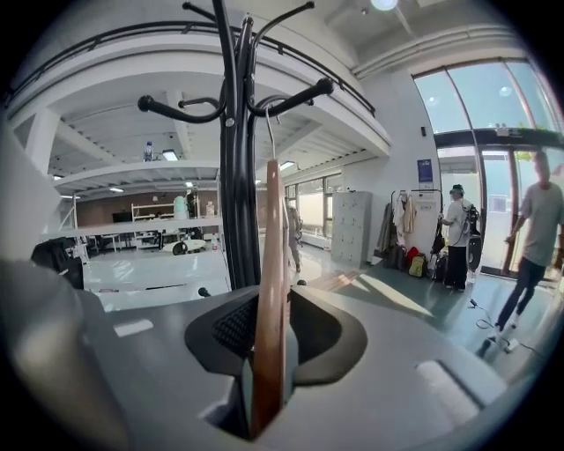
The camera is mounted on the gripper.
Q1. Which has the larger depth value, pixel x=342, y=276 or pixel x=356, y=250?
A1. pixel x=356, y=250

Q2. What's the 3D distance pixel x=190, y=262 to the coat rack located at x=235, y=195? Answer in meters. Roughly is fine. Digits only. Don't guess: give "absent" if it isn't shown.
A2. 1.3

